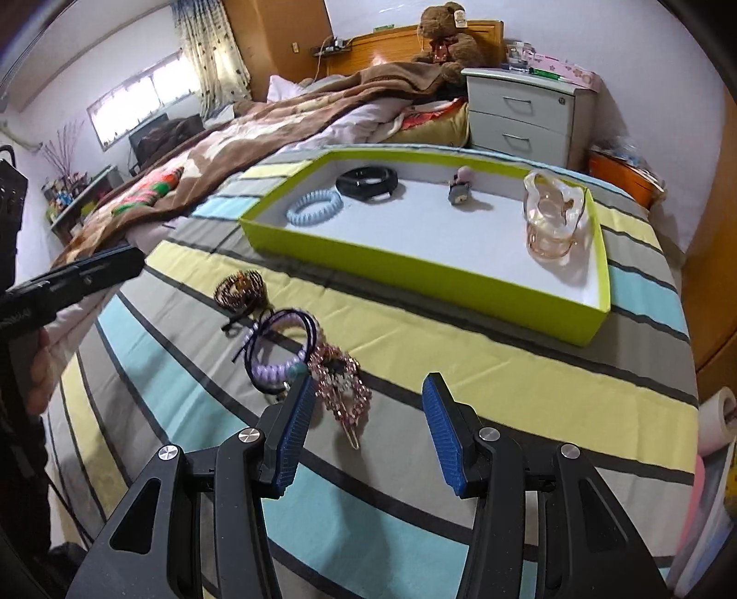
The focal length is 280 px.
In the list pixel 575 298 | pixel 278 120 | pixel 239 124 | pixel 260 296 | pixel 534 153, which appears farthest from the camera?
pixel 239 124

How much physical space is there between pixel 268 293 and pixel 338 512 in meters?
0.153

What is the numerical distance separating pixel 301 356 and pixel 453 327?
0.281 feet

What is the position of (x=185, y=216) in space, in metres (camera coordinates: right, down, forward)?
(-0.406, -0.209, 0.517)

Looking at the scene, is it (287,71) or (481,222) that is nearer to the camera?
(481,222)

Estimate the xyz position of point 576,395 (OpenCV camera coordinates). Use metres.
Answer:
(0.108, 0.044, 0.112)

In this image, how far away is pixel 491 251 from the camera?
185 mm

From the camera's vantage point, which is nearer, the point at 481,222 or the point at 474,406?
the point at 474,406

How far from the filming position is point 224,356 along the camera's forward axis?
0.560ft

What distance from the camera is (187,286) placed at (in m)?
0.230

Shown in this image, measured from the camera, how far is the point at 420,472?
0.110 m

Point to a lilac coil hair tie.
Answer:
(277, 369)

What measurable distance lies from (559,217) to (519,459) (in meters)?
0.167

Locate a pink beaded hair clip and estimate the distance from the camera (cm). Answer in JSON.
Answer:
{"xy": [343, 387], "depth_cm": 13.9}

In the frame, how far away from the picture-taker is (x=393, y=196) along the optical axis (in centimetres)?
25.1

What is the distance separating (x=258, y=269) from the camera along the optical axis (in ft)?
0.722

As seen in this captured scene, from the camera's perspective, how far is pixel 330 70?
1575 millimetres

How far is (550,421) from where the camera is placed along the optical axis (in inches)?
4.28

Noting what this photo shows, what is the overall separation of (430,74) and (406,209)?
1.047m
